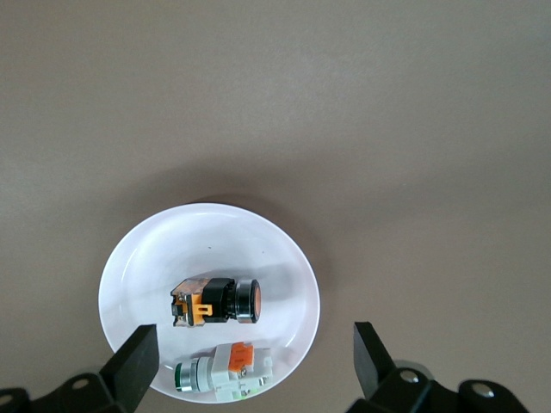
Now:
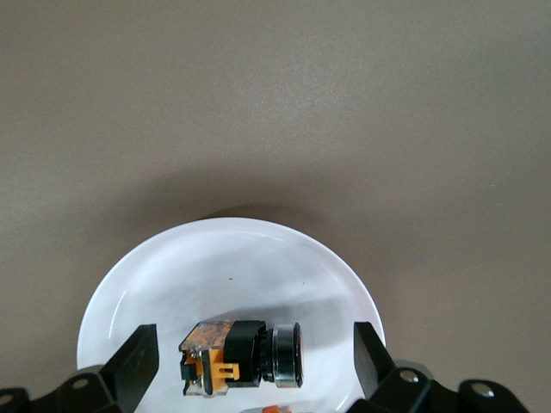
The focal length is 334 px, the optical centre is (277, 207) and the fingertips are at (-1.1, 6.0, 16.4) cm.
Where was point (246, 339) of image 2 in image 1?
[218, 289]
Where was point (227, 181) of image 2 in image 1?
[209, 176]
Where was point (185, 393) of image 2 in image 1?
[174, 325]
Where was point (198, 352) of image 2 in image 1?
[184, 296]
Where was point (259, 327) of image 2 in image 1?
[228, 282]
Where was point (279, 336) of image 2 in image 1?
[241, 288]
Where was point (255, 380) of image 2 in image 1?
[223, 317]
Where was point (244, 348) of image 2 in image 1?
[216, 295]
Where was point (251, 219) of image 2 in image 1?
[224, 205]
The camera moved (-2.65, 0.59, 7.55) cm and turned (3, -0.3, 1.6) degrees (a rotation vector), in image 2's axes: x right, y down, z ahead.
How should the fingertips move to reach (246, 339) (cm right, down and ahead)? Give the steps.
Same point in image 1: (218, 289)
Lens distortion: small
Corrected for the turn = (218, 289) rotated by (-3, 0.3, -1.6) degrees = (222, 309)
Shift in y = 309 - 339 = -30 px
Pixels from centre = 309 - 207 = 102 px
Depth = (focal length · move down - pixels from centre · move ahead) / shift = (334 · 0.59 - 102 · 7.55) / (-30) = (197.06 - 770.1) / (-30) = -573.04 / (-30) = 19.1 cm
Right of the camera = (x - centre x) · depth / focal length = (246 - 277) · 19.1 / 334 = -1.8 cm
Down from the camera = (y - centre y) · depth / focal length = (339 - 207) · 19.1 / 334 = 7.5 cm
From the fingertips = (right, down, depth) - fingertips = (-1.8, 7.5, 19.1) - (-1.1, 6.0, 16.4) = (-0.7, 1.5, 2.7) cm
Between the fingers? no
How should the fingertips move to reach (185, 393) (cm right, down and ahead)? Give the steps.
Same point in image 1: (174, 325)
Lens distortion: small
Corrected for the turn = (174, 325) rotated by (-3, 0.3, -1.6) degrees = (177, 348)
Shift in y = 348 - 393 = -45 px
Pixels from centre = 348 - 207 = 141 px
Depth = (focal length · move down - pixels from centre · move ahead) / shift = (334 · 0.59 - 141 · 7.55) / (-45) = (197.06 - 1064.55) / (-45) = -867.49 / (-45) = 19.3 cm
Right of the camera = (x - centre x) · depth / focal length = (185 - 277) · 19.3 / 334 = -5.3 cm
Down from the camera = (y - centre y) · depth / focal length = (393 - 207) · 19.3 / 334 = 10.7 cm
From the fingertips = (right, down, depth) - fingertips = (-5.3, 10.7, 19.3) - (-1.1, 6.0, 16.4) = (-4.2, 4.7, 2.9) cm
Between the fingers? no
